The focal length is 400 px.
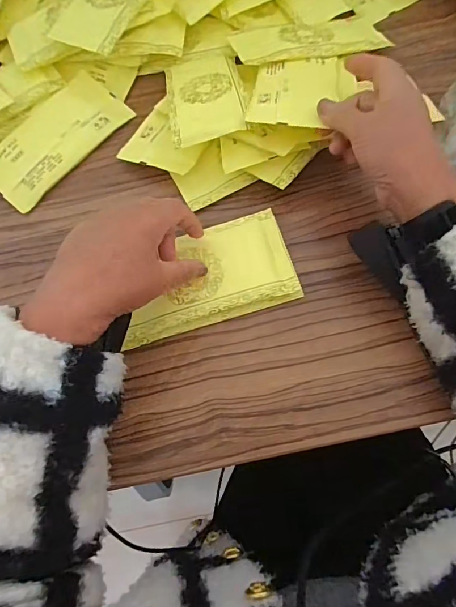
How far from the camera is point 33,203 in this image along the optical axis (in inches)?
16.92

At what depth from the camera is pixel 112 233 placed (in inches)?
11.05

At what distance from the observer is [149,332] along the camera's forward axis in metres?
0.358

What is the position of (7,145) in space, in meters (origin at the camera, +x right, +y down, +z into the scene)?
(-0.248, -0.178, 0.448)

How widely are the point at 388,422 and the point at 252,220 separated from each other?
0.212 m

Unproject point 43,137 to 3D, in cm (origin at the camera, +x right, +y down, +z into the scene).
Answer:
(-20.7, -18.7, 44.7)

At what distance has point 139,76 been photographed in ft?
1.586

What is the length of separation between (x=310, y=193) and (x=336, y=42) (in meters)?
0.184

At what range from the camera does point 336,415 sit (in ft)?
1.069

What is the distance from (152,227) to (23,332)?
0.372 feet

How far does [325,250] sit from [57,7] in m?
0.428

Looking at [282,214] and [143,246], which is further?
[282,214]

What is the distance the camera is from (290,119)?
0.359 metres

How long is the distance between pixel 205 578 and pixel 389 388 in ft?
0.707

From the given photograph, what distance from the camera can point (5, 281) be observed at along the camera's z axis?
40.3 cm

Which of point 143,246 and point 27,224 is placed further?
point 27,224

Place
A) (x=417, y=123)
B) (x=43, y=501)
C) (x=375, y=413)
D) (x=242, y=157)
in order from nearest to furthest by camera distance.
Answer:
(x=43, y=501), (x=417, y=123), (x=375, y=413), (x=242, y=157)

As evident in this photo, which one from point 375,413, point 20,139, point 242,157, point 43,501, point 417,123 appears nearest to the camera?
point 43,501

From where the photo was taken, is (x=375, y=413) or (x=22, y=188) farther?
(x=22, y=188)

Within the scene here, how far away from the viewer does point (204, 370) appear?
35.1cm

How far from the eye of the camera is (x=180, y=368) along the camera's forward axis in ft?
1.159

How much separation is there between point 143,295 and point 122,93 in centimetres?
31.5

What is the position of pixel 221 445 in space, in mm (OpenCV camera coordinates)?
(-5, 117, 327)
